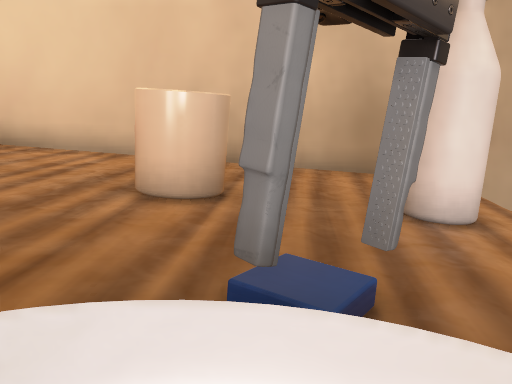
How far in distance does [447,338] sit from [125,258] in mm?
220

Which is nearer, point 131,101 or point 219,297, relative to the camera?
point 219,297

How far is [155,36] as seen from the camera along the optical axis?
27.77 inches

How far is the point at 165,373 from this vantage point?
0.288 ft

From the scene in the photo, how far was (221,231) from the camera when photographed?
343 millimetres

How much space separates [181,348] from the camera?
89mm

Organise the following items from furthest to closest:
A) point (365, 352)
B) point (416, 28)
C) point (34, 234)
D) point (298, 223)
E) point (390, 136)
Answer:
point (298, 223) → point (34, 234) → point (390, 136) → point (416, 28) → point (365, 352)

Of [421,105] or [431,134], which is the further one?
[431,134]

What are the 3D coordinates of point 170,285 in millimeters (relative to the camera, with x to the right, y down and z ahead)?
(-45, 49, 238)

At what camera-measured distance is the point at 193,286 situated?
0.239 metres

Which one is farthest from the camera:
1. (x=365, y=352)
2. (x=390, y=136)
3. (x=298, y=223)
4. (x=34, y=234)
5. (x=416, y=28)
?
(x=298, y=223)

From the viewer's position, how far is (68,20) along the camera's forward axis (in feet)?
2.333

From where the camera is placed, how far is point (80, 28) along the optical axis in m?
0.712

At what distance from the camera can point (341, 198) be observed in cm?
50.2

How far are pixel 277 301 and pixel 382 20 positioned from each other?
0.478ft

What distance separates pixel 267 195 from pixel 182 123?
0.265 meters

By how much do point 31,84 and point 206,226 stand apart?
1.769 ft

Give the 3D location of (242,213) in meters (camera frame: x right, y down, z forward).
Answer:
(-0.005, 0.009, 0.182)

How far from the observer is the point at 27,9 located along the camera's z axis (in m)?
0.713

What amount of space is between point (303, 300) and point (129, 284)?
96mm

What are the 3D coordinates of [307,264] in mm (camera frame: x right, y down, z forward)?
(27, 38, 237)

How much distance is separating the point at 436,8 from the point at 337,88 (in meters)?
0.507

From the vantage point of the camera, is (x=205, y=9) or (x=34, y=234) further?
(x=205, y=9)
